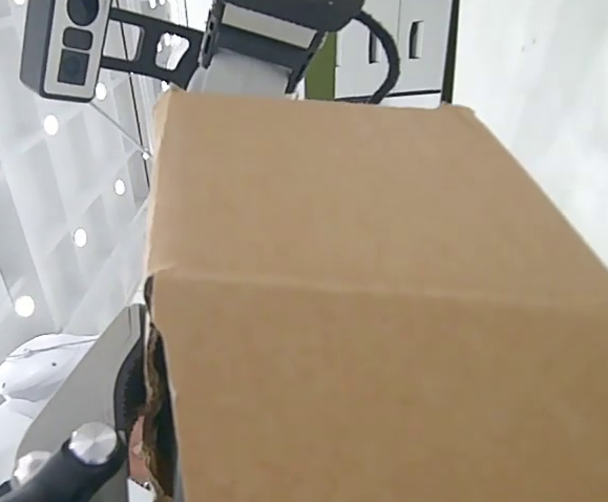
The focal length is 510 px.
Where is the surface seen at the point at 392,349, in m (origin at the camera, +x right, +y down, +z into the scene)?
(0.013, 0.015, 0.078)

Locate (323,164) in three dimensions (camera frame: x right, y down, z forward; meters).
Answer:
(0.003, -0.018, 0.110)

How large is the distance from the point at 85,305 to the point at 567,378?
19.903ft

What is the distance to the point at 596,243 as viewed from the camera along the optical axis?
372 millimetres

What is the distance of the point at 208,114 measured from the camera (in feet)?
0.402

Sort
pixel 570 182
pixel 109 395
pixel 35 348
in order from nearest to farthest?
pixel 109 395
pixel 570 182
pixel 35 348

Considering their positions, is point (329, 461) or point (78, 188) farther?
point (78, 188)

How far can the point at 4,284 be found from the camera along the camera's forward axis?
4.478 metres

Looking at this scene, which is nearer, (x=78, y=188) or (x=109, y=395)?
(x=109, y=395)

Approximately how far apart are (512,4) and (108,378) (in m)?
0.507

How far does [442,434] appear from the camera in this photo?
0.244 ft

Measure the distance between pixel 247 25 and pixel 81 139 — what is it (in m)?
6.238

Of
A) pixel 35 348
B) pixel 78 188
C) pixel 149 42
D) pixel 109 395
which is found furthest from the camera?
pixel 78 188

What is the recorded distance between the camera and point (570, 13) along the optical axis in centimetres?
39.2

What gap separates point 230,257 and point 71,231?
598.6 cm

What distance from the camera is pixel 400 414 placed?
74 mm

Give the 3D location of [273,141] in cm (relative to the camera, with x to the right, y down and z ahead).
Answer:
(-0.7, -2.4, 11.5)

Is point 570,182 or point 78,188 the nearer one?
point 570,182

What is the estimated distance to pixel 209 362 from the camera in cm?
7.1

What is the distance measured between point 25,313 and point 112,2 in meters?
5.206

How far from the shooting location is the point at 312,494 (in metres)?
0.068

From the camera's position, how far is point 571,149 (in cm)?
40.3

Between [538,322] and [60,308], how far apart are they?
5732mm
